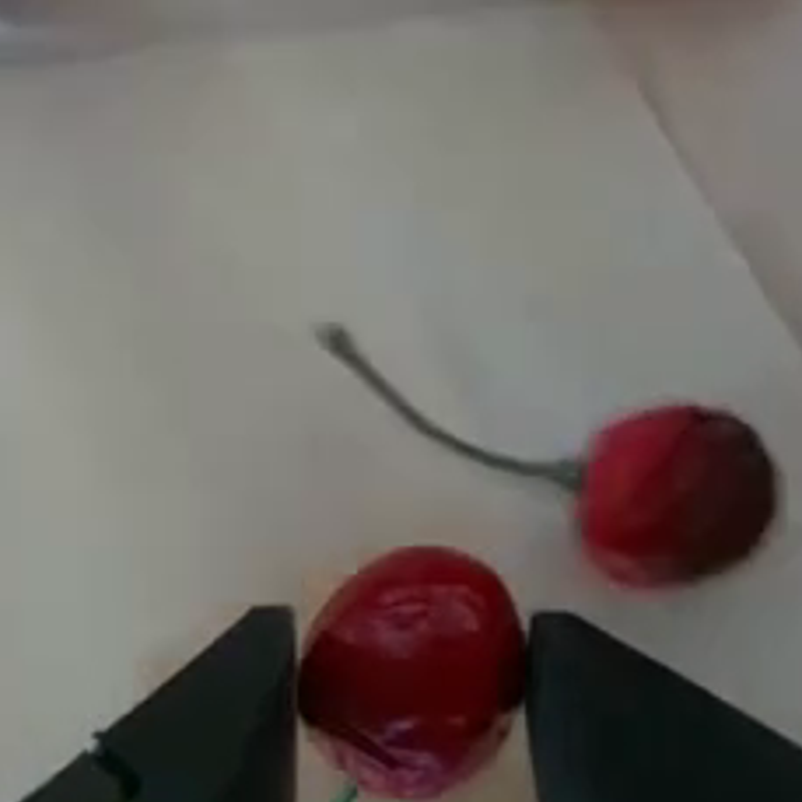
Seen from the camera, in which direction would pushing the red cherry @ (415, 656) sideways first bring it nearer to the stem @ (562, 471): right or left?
Right.
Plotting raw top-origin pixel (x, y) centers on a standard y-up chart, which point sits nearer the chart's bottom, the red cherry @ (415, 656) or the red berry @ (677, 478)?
The red berry.
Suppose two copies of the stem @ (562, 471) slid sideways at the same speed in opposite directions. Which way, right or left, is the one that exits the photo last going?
Left.
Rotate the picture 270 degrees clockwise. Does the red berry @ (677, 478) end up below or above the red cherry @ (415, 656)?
Above.
